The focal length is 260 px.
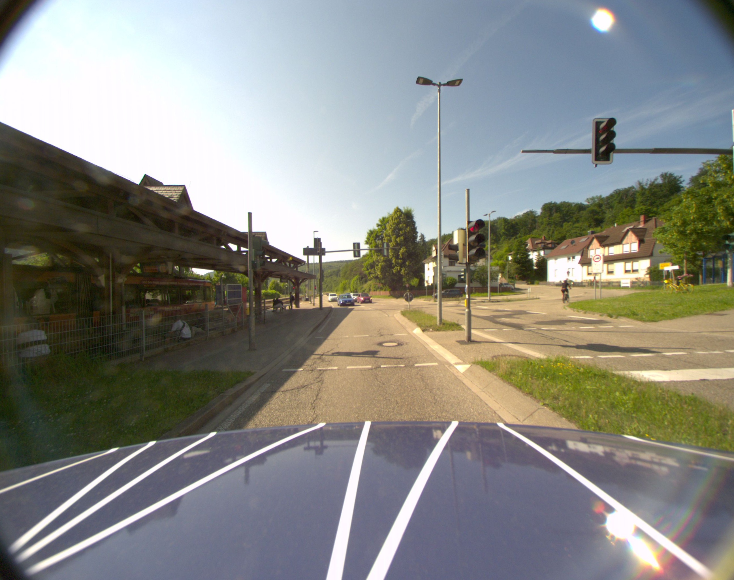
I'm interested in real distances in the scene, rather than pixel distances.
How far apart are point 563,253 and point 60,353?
70505 millimetres

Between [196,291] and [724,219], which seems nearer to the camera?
[724,219]

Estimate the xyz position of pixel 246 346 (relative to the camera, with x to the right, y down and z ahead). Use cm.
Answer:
(-405, 178, 858)

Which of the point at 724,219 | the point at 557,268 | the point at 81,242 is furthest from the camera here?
the point at 557,268

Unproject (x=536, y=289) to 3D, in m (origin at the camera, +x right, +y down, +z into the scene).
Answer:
(36.10, -0.81, 55.38)

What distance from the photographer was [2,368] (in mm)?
3996

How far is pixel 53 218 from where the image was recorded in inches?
172

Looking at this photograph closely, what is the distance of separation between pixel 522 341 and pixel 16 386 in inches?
435

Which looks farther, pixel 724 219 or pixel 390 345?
pixel 724 219

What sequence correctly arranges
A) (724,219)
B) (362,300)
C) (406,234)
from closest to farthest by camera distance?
(724,219) → (362,300) → (406,234)

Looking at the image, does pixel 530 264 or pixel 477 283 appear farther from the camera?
pixel 530 264

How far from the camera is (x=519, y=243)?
71.2 m

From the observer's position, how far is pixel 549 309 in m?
18.8

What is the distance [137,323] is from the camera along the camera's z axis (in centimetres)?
608

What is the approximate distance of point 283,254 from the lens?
2035cm

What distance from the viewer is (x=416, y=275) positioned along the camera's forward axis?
157 ft

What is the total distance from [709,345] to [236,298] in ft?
50.0

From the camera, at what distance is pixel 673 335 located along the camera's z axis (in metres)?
8.46

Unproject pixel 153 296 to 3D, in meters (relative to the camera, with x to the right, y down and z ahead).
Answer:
(-17.20, 0.30, 20.60)

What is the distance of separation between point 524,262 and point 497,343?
73.1 m

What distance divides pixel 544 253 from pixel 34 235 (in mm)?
91413

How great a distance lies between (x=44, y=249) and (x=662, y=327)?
19.3m

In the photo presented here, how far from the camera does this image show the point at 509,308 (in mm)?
21354
